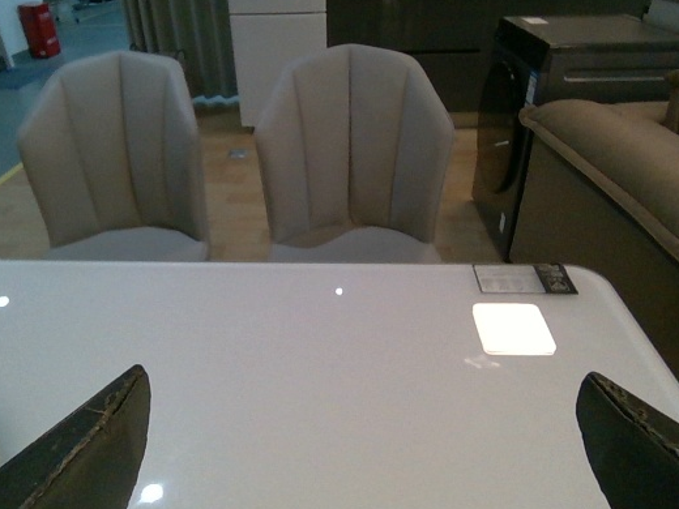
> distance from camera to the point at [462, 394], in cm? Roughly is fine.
59
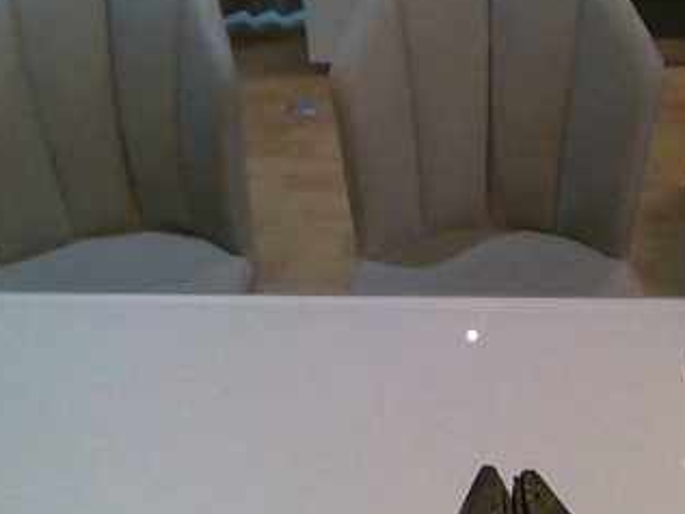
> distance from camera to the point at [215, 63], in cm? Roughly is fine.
119
